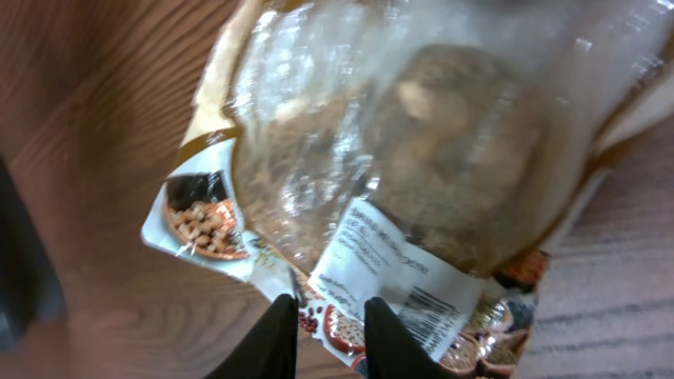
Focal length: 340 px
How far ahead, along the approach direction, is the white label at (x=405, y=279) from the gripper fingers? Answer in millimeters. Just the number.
8

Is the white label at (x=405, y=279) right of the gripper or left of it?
right

